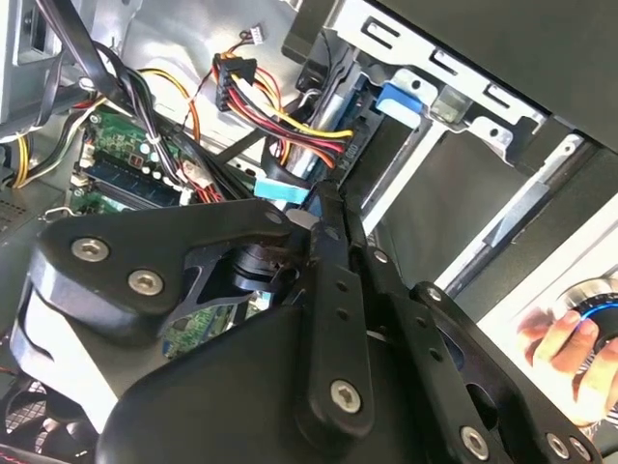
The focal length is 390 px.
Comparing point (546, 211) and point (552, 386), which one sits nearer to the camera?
point (546, 211)

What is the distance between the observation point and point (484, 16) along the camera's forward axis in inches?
4.40

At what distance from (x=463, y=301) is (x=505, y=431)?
8.7 centimetres

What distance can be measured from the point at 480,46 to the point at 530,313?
1.199 feet

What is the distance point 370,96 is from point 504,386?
0.107 metres

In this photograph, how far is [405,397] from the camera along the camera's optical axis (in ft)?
0.253

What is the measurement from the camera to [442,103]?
0.482ft

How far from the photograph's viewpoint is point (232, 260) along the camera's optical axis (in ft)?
0.357

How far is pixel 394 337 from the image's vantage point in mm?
91

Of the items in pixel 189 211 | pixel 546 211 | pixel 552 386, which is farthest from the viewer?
pixel 552 386

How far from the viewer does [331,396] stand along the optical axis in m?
0.062

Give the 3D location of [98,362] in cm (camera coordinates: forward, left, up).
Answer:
(6.4, 3.5, -2.2)

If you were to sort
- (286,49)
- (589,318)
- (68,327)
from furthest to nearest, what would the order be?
(589,318) > (286,49) > (68,327)

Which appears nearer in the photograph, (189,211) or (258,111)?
(189,211)

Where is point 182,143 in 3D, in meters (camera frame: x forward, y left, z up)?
(0.252, 0.082, 0.057)

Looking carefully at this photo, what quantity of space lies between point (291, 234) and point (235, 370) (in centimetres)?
5.3

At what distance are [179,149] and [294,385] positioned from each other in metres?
0.227

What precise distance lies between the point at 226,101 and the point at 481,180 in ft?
0.448

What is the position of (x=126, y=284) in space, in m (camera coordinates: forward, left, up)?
(0.069, 0.033, -0.010)

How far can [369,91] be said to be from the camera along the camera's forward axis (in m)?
0.149

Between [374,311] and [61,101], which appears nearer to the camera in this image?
[374,311]

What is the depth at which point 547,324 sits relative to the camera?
1.261 ft

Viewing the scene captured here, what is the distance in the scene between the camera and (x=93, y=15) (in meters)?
0.219
